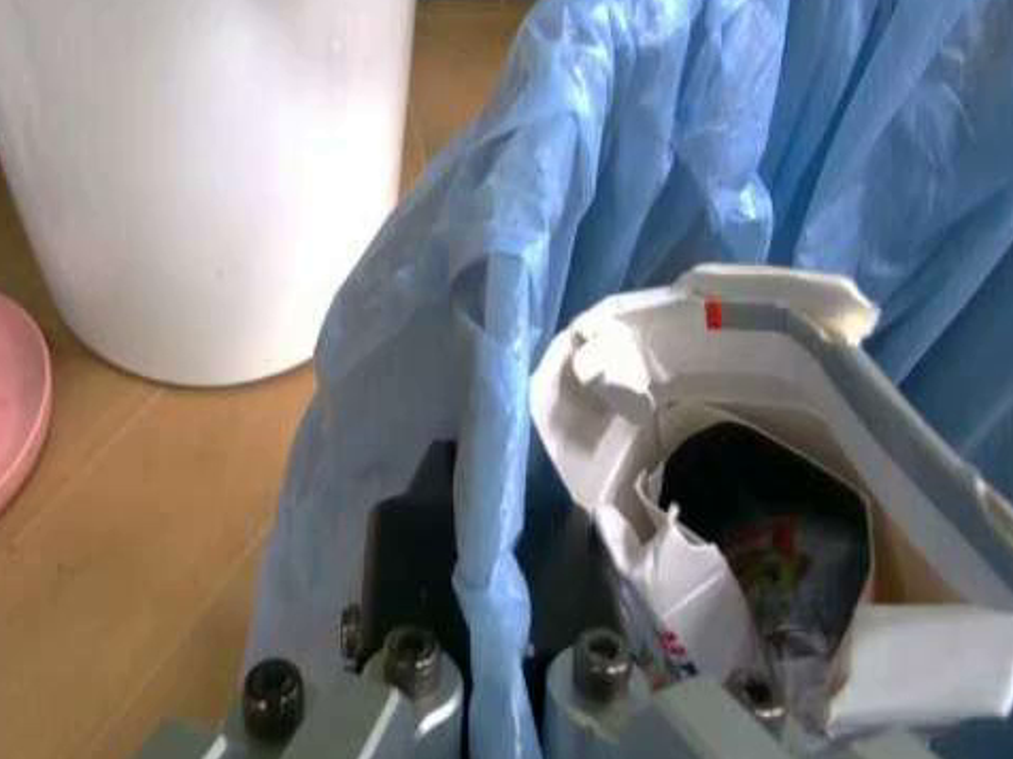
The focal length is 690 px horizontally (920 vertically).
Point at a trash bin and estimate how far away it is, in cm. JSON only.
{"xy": [194, 126], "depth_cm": 44.8}
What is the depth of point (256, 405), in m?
0.605
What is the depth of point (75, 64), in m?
0.425
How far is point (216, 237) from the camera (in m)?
0.505
